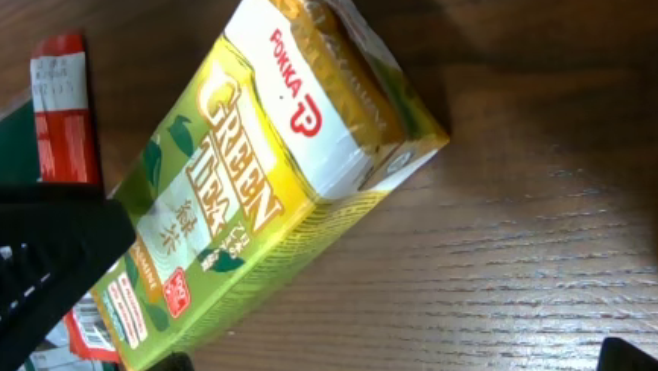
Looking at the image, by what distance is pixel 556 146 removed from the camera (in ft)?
0.389

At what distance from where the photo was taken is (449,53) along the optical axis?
13.3cm

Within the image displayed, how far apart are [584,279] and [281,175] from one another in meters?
0.080

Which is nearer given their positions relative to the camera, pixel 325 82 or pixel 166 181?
pixel 325 82

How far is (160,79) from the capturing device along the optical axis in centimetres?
20.8

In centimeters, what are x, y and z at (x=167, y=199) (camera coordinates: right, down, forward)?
(-4.7, 0.4, 15.2)

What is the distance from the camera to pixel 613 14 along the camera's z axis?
0.108m

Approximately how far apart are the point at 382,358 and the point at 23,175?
221mm

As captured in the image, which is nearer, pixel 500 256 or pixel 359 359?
pixel 500 256

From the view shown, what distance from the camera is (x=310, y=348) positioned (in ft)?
0.582

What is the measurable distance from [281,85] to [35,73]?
0.175 m

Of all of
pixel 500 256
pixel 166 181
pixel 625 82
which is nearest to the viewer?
pixel 625 82

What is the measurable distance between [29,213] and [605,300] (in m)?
0.153

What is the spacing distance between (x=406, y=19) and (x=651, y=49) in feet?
0.208

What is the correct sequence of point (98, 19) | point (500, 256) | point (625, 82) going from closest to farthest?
point (625, 82) → point (500, 256) → point (98, 19)

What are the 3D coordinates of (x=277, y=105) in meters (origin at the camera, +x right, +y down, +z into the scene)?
(-0.012, -0.019, 0.121)

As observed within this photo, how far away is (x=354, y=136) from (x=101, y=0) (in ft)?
0.553

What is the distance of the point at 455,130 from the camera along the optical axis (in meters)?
0.134

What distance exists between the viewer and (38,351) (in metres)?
0.270

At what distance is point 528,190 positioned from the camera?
0.124 meters

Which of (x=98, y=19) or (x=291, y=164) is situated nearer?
(x=291, y=164)

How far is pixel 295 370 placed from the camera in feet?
0.602

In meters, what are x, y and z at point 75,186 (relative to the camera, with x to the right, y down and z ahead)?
(-0.083, 0.001, 0.173)
